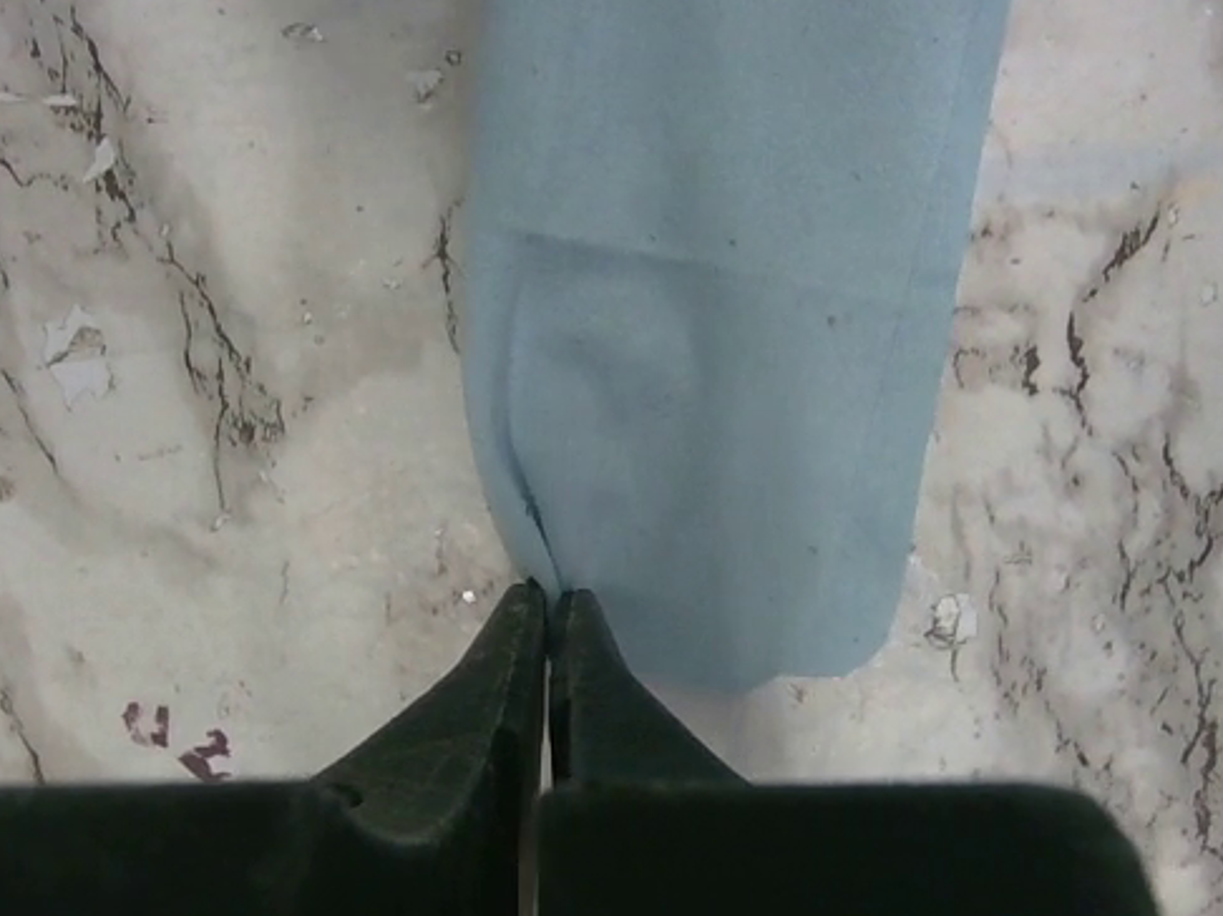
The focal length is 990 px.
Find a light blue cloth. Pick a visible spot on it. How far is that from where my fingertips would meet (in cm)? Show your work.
Where the fingertips would meet: at (560, 612), depth ≈ 14.9 cm
Light blue cloth: at (738, 61), depth ≈ 13.2 cm
Forward = object depth - fingertip depth = 13.2 - 14.9 = -1.7 cm
Right of the fingertips ≈ 2.5 cm
Down from the fingertips ≈ -7.6 cm
Distance = sqrt(forward^2 + right^2 + down^2) = sqrt((-1.7)^2 + 2.5^2 + (-7.6)^2) = 8.2 cm
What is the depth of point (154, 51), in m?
0.139
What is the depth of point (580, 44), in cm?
13.3
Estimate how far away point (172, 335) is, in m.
0.148
